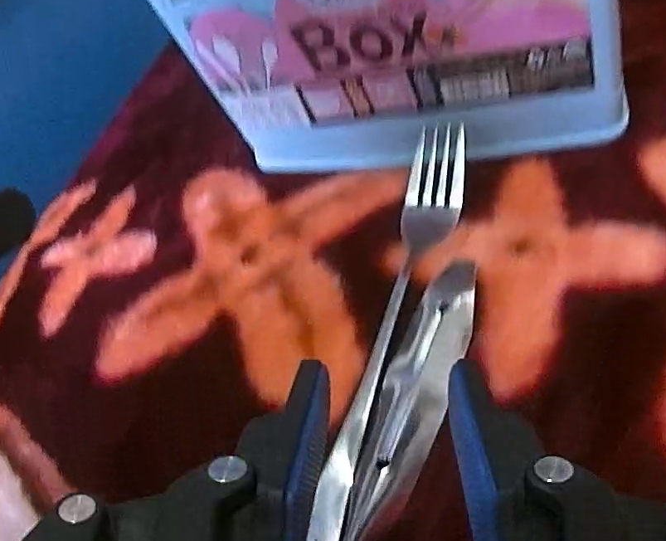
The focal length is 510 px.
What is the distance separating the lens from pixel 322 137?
232 mm

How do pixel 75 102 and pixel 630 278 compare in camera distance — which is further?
pixel 75 102

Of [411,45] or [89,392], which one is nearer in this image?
[411,45]

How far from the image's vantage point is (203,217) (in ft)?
0.851

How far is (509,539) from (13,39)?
0.690 metres

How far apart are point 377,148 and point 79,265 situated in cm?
18.9

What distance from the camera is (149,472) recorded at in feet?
0.587

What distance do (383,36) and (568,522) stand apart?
16.8cm

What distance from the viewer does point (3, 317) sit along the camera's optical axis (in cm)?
28.4

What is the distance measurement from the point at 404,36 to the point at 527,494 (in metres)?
0.158

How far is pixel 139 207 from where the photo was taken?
0.960ft

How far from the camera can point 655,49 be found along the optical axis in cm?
20.6

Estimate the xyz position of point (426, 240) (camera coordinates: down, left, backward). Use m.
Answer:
(-0.011, -0.036, -0.192)

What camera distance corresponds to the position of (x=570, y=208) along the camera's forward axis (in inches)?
6.98

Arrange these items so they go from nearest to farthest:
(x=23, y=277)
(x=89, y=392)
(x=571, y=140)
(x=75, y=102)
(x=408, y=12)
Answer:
(x=408, y=12) → (x=571, y=140) → (x=89, y=392) → (x=23, y=277) → (x=75, y=102)

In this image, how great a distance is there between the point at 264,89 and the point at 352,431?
14.9cm

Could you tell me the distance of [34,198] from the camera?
615mm

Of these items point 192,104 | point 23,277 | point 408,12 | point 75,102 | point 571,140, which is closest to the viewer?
point 408,12

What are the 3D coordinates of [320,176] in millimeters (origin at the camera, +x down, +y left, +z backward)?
(-45, 6, -244)

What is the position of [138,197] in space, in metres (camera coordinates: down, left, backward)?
(-0.044, 0.122, -0.301)

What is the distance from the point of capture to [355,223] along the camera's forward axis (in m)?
0.213

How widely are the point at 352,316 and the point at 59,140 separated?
59.7 cm

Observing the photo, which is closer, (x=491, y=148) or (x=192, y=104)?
(x=491, y=148)
